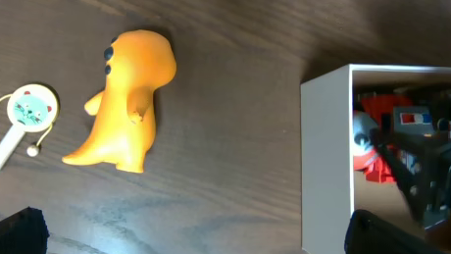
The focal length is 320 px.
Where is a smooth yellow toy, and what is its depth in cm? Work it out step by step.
Pixel: (140, 69)
Edge pixels: (104, 161), (150, 31)
Size in pixels = sqrt((150 - 104)^2 + (161 - 31)^2) = 138 px
True size: about 12.9 cm
Distance = focal length * true size / size in pixels = 320 * 12.9 / 138 = 29.9 cm
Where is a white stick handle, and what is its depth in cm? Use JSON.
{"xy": [14, 136], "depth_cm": 32.7}
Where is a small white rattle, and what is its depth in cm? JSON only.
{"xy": [33, 102], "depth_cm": 33.3}
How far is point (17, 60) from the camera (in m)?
0.342
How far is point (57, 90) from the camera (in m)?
0.344
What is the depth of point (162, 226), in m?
0.343
